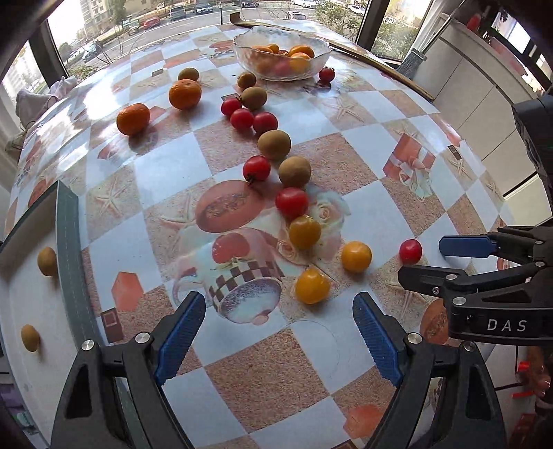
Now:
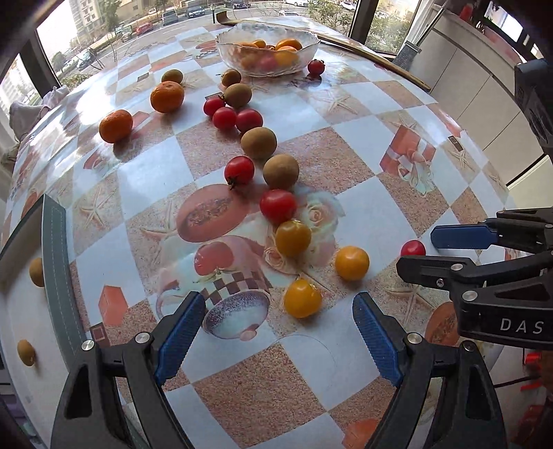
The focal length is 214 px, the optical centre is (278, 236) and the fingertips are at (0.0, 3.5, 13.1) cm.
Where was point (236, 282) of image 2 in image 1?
[251, 270]
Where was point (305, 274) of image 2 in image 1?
[314, 265]
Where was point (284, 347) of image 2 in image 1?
[294, 332]
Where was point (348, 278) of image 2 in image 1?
[353, 270]
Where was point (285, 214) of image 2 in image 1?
[298, 211]
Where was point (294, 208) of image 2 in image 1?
[306, 205]
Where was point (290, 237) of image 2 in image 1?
[302, 231]
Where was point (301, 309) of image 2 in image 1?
[311, 296]
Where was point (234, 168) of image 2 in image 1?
[252, 166]
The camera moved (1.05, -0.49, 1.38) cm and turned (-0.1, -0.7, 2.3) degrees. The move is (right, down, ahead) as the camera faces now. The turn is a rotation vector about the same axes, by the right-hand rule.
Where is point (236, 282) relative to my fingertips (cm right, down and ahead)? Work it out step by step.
In image 1: (251, 270)
Lens distortion: small
With the camera's turn undone = (251, 270) rotated by (0.1, 0.7, -2.3) degrees = (255, 271)
Disparity in x = 255 - 236 = 19 px
Pixels from centre = 255 - 278 = -23 px
Depth = (focal length · move right - pixels from centre · move ahead) / disparity = (214 · 1.05 - (-23) · 1.38) / 19 = (224.7 - (-31.74)) / 19 = 256.44 / 19 = 13.5 cm
Right of the camera = (x - centre x) · depth / focal length = (236 - 278) · 13.5 / 214 = -2.6 cm
Down from the camera = (y - centre y) · depth / focal length = (282 - 236) · 13.5 / 214 = 2.9 cm
Offset = (right, down, depth) - fingertips = (-2.6, 2.9, 13.5) - (0.0, 3.5, 13.1) = (-2.6, -0.6, 0.4) cm
If I closed now, would that point be between the fingertips? maybe
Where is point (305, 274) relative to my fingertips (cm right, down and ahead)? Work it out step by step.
In image 1: (314, 265)
Lens distortion: small
With the camera's turn undone = (314, 265) rotated by (0.1, 0.7, -2.3) degrees = (318, 263)
Disparity in x = 318 - 305 = 13 px
Pixels from centre = 318 - 278 = 40 px
Depth = (focal length · move right - pixels from centre · move ahead) / disparity = (214 · 1.05 - 40 · 1.38) / 13 = (224.7 - 55.2) / 13 = 169.5 / 13 = 13.0 cm
Right of the camera = (x - centre x) · depth / focal length = (305 - 278) · 13.0 / 214 = 1.6 cm
Down from the camera = (y - centre y) · depth / focal length = (274 - 236) · 13.0 / 214 = 2.3 cm
Offset = (right, down, depth) - fingertips = (1.6, 2.3, 13.0) - (0.0, 3.5, 13.1) = (1.6, -1.2, -0.1) cm
If I closed now, would that point be between the fingertips? maybe
